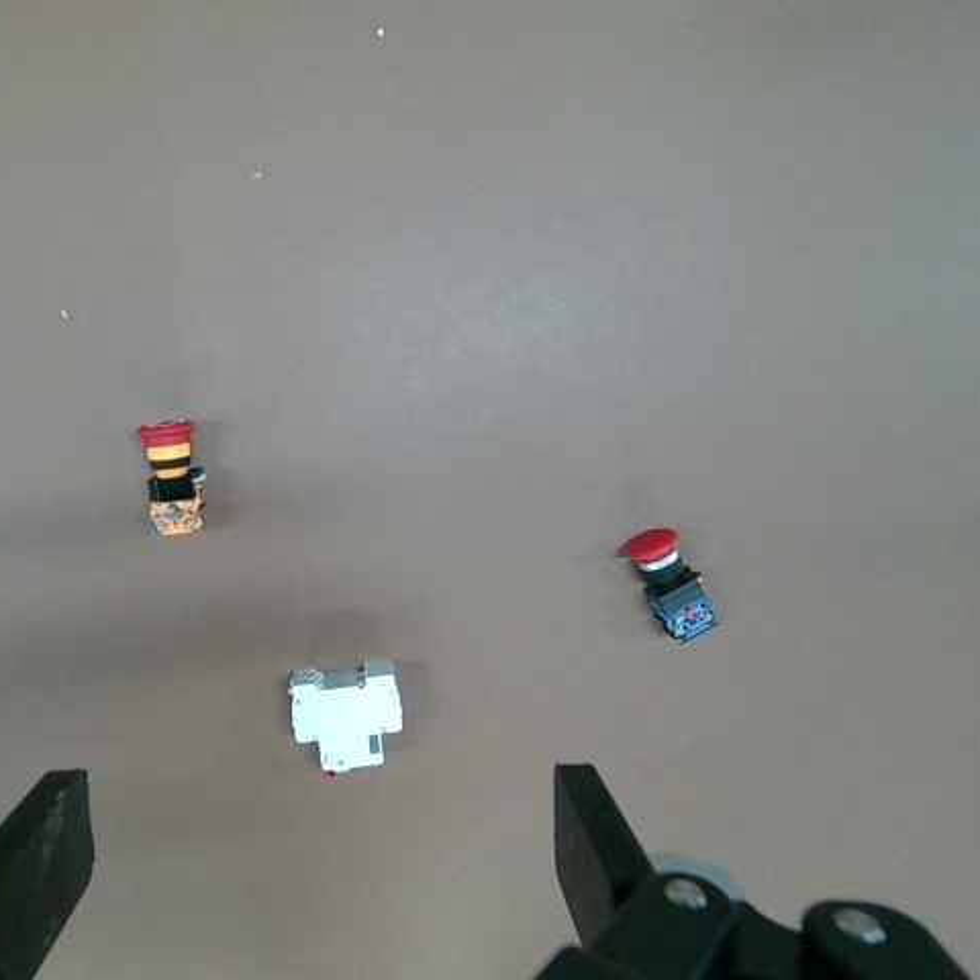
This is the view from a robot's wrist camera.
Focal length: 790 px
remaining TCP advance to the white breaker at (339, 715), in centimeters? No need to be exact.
About 38 cm.

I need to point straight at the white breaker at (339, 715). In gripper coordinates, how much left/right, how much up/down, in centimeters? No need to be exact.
Left 1 cm and down 14 cm.

